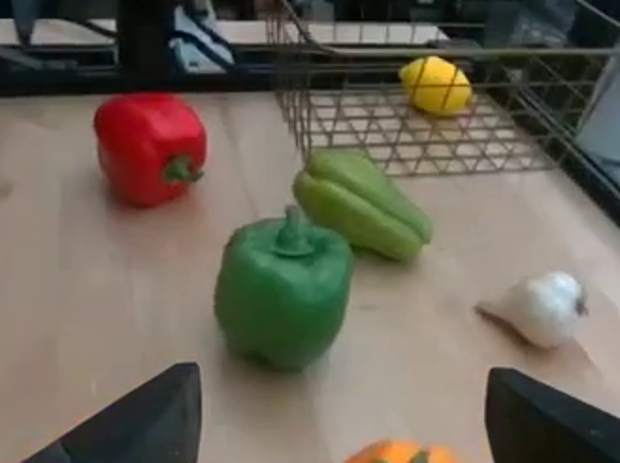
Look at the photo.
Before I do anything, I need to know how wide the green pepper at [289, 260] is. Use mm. about 69 mm
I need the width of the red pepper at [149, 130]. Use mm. about 78 mm
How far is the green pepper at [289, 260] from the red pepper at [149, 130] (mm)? about 172 mm
